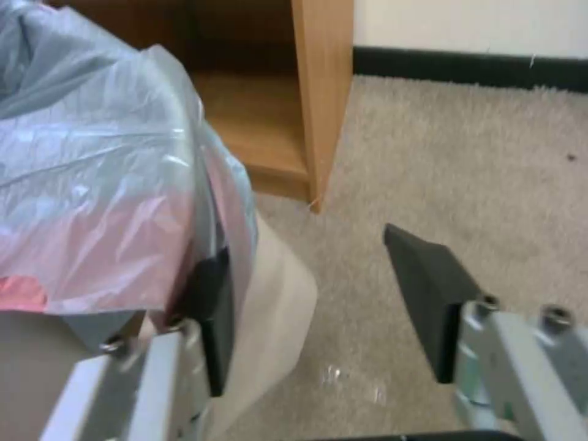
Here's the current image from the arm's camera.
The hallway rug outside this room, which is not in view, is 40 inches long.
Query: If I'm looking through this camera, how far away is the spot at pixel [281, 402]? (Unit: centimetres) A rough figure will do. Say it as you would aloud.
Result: thirty-seven centimetres
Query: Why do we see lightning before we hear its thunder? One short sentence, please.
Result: Light travels much faster than sound.
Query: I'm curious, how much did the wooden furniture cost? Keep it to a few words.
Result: Can't tell from the photo.
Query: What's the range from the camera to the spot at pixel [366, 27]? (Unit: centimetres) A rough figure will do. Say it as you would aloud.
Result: fifty-nine centimetres
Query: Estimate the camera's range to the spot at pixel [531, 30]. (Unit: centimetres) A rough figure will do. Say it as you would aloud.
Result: fifty centimetres
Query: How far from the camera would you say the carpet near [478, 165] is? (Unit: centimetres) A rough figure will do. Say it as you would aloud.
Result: forty-nine centimetres
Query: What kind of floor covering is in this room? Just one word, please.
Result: Carpet
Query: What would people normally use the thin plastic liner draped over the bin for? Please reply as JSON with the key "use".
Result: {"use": "holding trash so it can be carried away easily"}
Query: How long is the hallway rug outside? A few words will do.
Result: 40 inches long
